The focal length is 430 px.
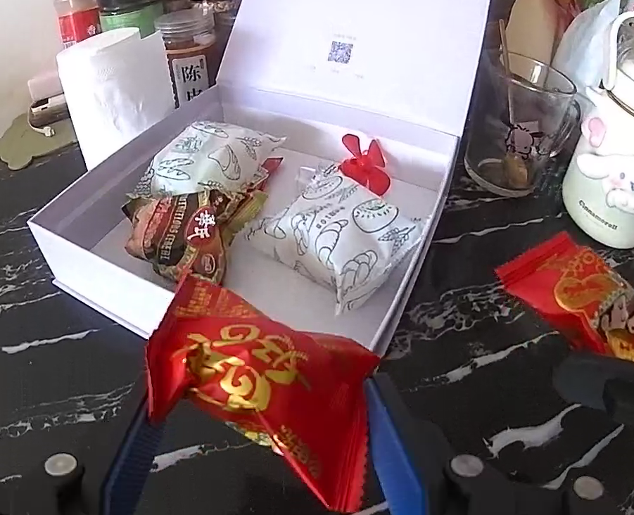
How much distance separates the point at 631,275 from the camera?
0.297m

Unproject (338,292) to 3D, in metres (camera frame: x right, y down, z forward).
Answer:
(0.011, 0.018, 0.231)

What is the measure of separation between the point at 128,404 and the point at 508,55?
0.393m

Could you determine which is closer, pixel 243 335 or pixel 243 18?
pixel 243 335

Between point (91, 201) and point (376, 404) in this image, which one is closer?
point (376, 404)

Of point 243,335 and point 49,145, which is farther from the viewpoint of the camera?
point 49,145

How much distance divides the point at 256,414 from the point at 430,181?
28.9 cm

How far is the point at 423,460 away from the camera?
0.078 meters

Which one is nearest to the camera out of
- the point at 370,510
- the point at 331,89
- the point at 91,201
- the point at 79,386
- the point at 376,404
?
the point at 376,404

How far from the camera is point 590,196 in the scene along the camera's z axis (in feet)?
0.978

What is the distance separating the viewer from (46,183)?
358 millimetres

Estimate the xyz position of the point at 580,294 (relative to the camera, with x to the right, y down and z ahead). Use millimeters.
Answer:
(88, 12, 125)

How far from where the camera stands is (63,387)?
0.214m

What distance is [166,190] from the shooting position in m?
0.288

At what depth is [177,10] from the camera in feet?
1.243

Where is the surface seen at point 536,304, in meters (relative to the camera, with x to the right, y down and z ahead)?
(0.074, 0.015, 0.130)

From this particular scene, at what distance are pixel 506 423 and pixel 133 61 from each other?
34.6 centimetres

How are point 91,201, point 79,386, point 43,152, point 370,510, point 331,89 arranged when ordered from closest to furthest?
1. point 370,510
2. point 79,386
3. point 91,201
4. point 331,89
5. point 43,152

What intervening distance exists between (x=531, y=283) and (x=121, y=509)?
13.5 centimetres

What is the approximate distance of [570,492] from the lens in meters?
0.063

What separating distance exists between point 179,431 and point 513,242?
0.273 meters

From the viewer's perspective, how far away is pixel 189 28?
350 millimetres

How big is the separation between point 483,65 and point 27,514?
366 millimetres
